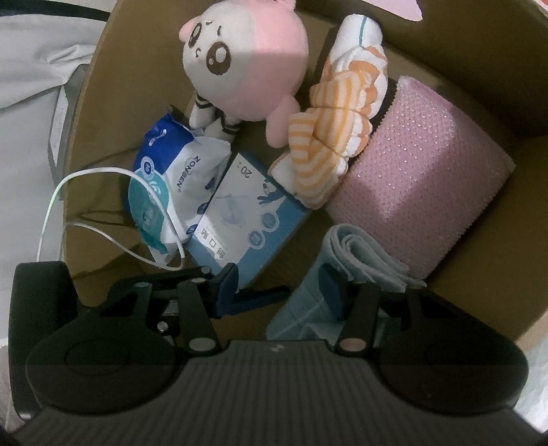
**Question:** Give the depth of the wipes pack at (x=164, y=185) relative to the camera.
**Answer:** About 0.191 m.

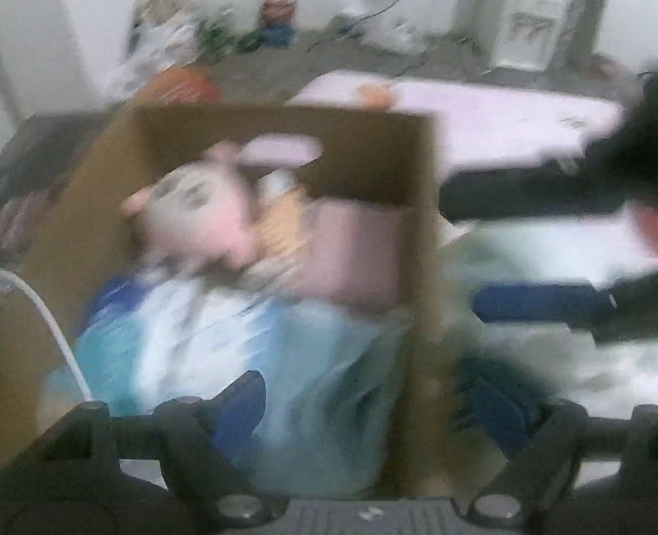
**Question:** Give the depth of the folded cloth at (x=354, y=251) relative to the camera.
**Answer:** About 0.372 m.

